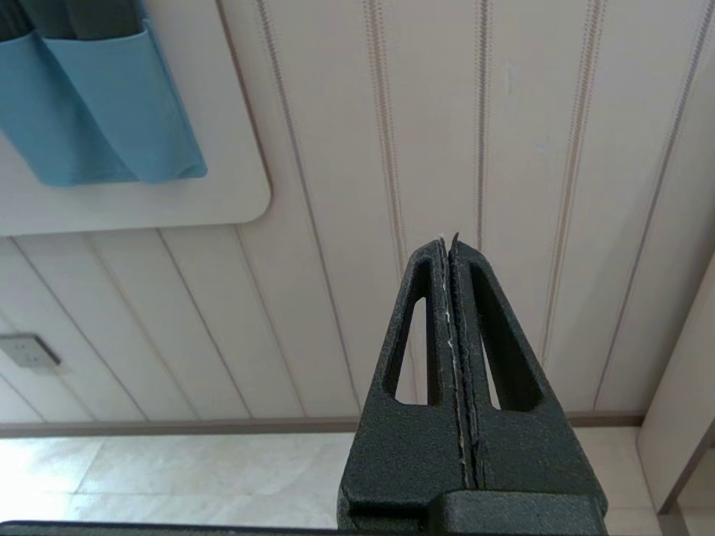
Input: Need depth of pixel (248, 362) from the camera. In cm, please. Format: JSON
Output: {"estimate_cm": 99.0}
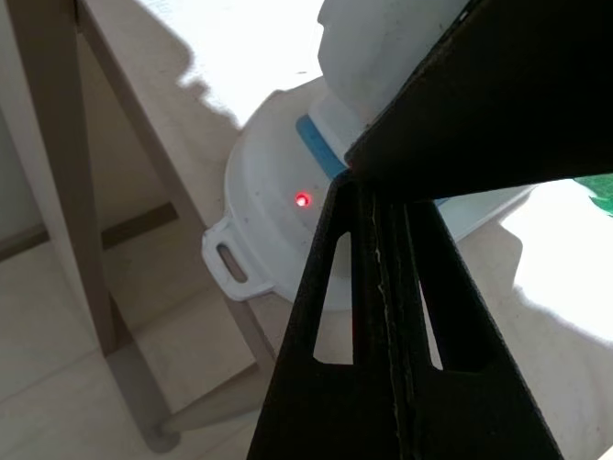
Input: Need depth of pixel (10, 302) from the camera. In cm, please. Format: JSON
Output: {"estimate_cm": 85.0}
